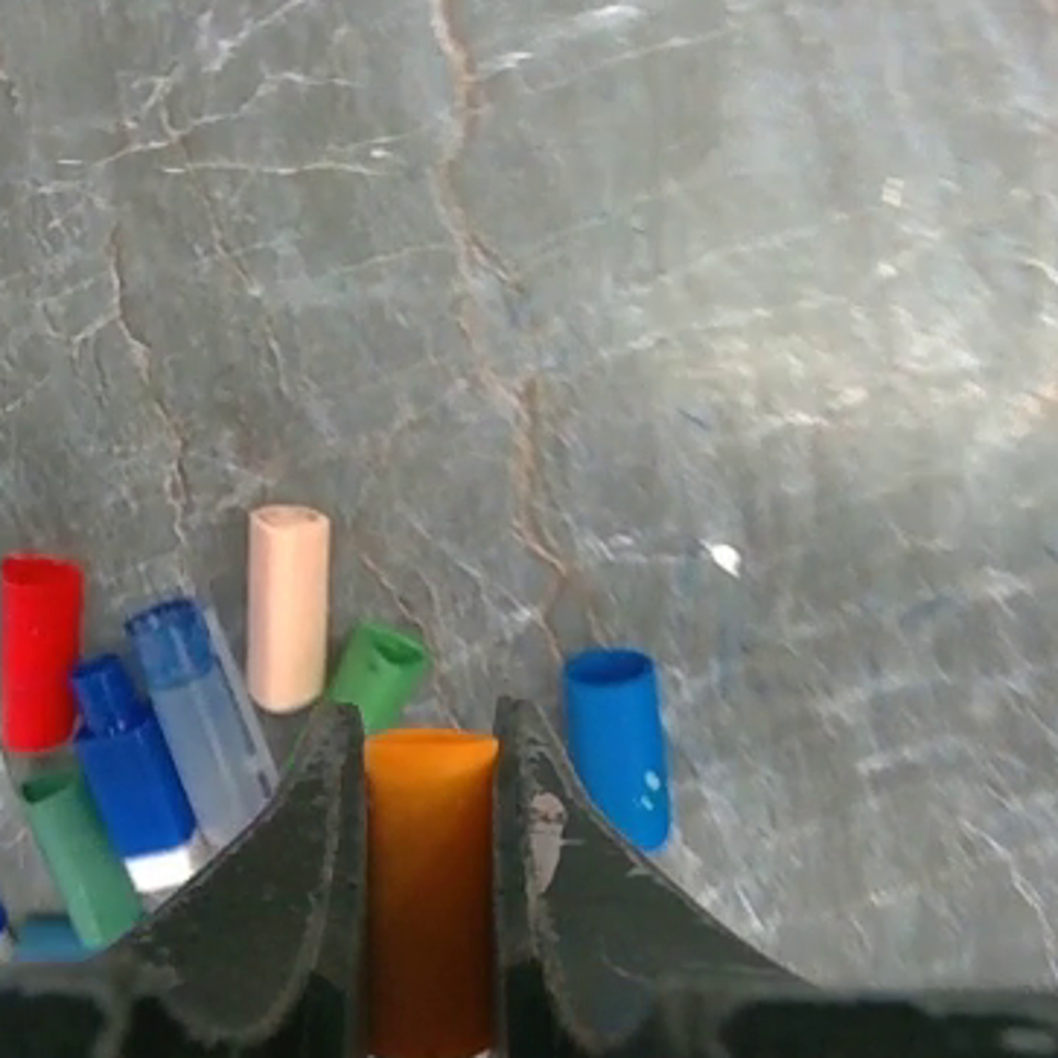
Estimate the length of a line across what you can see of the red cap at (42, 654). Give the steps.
True size ≈ 3.2 cm
Edges: (42, 558), (42, 750)
Apparent size = 750 - 558 = 192 px
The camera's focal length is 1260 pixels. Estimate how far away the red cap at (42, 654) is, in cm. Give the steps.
Depth = focal length * true size / apparent size = 1260 * 3.2 / 192 = 21.0 cm
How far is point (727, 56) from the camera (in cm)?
17.2
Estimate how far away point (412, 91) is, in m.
0.175
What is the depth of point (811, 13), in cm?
17.0
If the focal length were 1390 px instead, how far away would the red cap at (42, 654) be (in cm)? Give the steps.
Depth = focal length * true size / apparent size = 1390 * 3.2 / 192 = 23.2 cm
